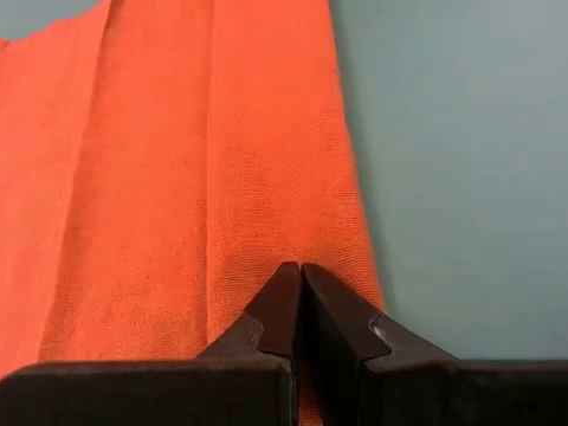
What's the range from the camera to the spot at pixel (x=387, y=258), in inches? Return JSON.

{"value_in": 4.4}

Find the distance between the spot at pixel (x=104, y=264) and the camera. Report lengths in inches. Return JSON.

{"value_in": 5.7}

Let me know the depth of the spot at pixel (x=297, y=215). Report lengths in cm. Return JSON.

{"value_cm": 12.4}

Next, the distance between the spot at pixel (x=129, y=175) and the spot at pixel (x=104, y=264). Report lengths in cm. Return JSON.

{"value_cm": 3.8}

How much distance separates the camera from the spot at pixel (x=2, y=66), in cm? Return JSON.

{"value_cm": 21.3}

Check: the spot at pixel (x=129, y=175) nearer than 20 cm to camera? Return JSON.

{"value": true}

